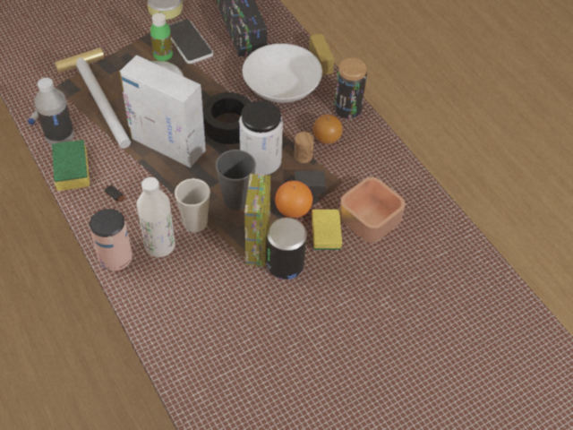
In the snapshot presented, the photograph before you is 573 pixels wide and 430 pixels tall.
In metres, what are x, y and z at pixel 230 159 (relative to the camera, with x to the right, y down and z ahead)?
(-0.113, -0.112, 1.729)

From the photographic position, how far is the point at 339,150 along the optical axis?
187.0 cm

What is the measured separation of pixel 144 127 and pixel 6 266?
37.65 inches

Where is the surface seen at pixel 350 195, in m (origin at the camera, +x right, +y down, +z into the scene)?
(0.131, -0.039, 1.742)

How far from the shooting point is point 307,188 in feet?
5.67

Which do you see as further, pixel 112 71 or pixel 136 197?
pixel 112 71

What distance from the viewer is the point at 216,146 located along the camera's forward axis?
6.124 feet

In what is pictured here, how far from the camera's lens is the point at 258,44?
2.03 m

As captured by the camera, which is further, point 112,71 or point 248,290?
point 112,71

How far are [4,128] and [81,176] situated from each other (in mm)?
1239

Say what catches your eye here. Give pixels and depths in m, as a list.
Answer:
- cup (192, 196): 1.712 m
- block (321, 53): 1.986 m

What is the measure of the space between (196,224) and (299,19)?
173.1cm

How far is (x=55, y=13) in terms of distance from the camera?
6.941 feet

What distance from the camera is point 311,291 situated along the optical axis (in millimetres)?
1650

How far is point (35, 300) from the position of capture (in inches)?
97.12

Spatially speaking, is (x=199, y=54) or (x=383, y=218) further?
(x=199, y=54)

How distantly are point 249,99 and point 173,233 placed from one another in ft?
1.27

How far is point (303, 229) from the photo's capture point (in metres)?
1.60
